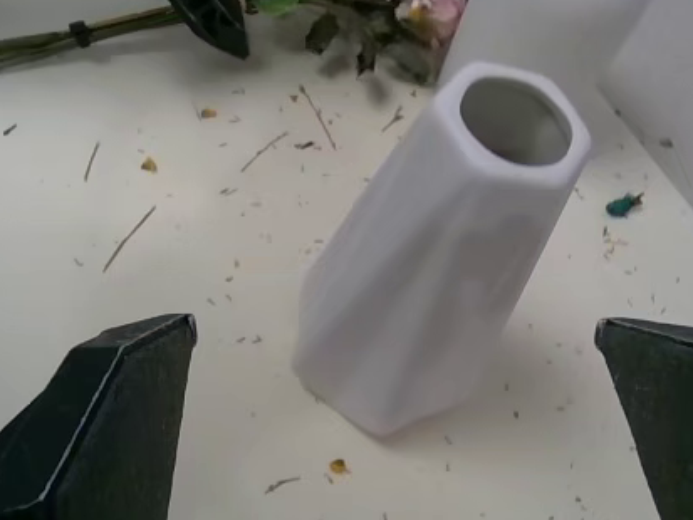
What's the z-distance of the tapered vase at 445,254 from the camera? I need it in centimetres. about 18 cm
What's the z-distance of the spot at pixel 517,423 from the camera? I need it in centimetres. about 28 cm
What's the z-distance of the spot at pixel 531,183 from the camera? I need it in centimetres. about 16 cm
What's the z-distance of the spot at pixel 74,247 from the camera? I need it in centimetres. about 28 cm
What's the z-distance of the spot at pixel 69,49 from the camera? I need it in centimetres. about 34 cm
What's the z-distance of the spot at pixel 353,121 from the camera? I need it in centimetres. about 35 cm
